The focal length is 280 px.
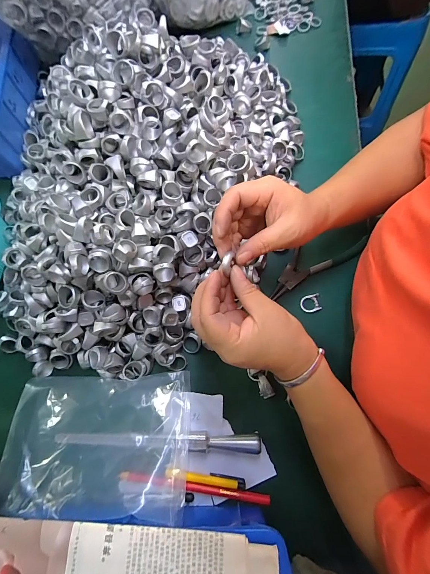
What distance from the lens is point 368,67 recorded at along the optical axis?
3.948 ft

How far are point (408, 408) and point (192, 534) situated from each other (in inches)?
7.48

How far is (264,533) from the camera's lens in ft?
0.733

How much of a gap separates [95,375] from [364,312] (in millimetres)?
312

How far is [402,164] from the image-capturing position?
304mm

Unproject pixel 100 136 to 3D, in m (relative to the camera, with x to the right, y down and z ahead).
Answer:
(-0.137, -0.179, 0.341)

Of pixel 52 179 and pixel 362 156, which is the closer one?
pixel 362 156

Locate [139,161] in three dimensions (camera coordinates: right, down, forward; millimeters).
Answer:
(-89, -144, 330)

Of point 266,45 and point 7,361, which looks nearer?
point 7,361

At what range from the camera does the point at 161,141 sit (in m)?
0.356

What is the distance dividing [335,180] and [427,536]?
0.308m

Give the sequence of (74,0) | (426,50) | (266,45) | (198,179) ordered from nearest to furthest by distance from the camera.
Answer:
1. (198,179)
2. (74,0)
3. (266,45)
4. (426,50)

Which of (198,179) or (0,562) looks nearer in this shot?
(0,562)

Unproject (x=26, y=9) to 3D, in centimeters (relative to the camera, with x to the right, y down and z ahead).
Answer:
(-26.1, -38.2, 39.8)

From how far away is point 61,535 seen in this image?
0.680 ft

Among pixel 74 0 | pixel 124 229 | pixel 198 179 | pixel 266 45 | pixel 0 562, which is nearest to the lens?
pixel 0 562

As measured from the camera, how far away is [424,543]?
0.183 m

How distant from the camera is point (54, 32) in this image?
0.425 metres

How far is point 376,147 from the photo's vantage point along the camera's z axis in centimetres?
32.6

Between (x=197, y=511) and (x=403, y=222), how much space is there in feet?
1.168

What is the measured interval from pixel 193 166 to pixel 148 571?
386mm

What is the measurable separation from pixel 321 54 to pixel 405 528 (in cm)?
63.6

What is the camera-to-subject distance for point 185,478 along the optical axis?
304mm
